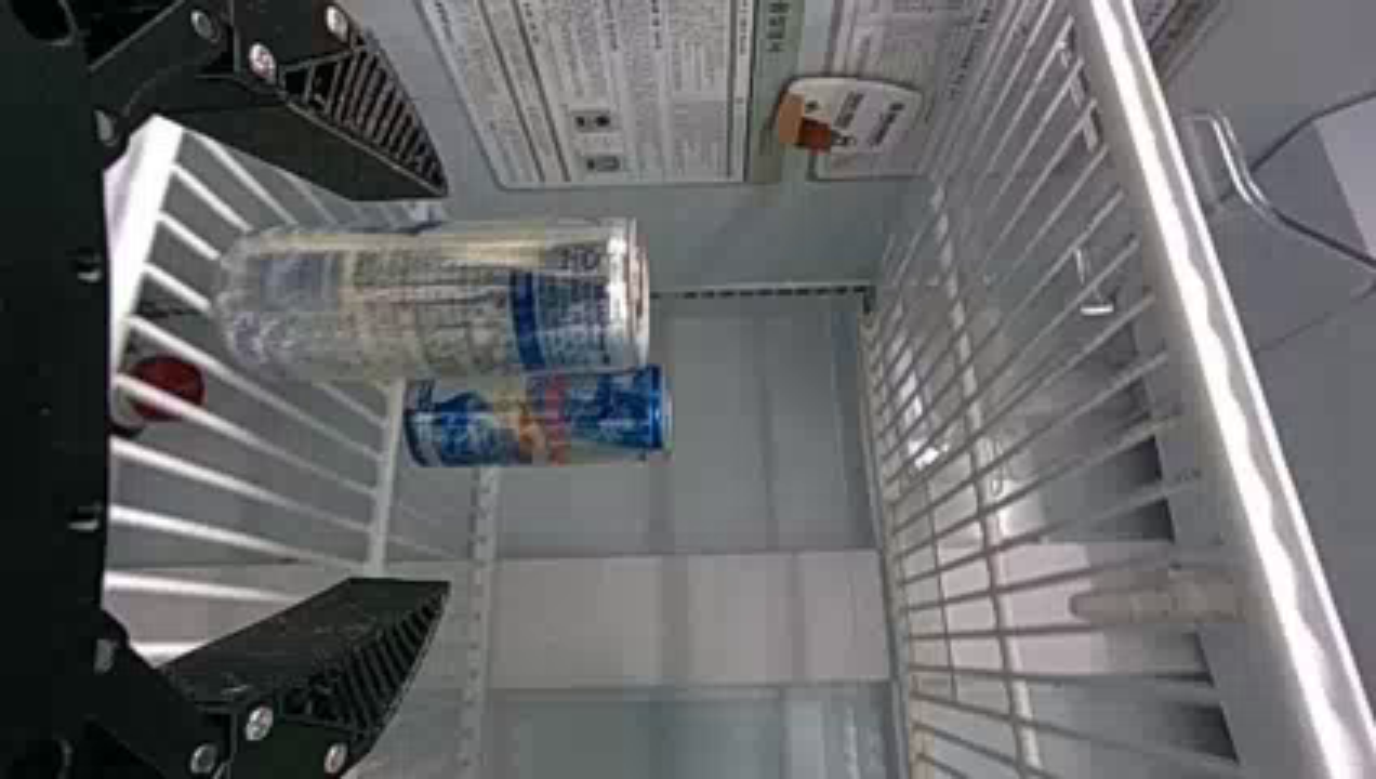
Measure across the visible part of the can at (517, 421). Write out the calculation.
True size: about 13.3 cm
Opposite edges: (403, 428), (669, 413)
Apparent size = sqrt((669 - 403)^2 + (428 - 413)^2) = 266 px
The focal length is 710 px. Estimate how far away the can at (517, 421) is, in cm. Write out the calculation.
Depth = focal length * true size / apparent size = 710 * 13.3 / 266 = 35.5 cm
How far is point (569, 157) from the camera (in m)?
0.387
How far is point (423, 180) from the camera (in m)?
0.171
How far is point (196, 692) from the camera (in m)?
0.108
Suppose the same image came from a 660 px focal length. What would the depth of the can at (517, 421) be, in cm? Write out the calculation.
Depth = focal length * true size / apparent size = 660 * 13.3 / 266 = 33.0 cm
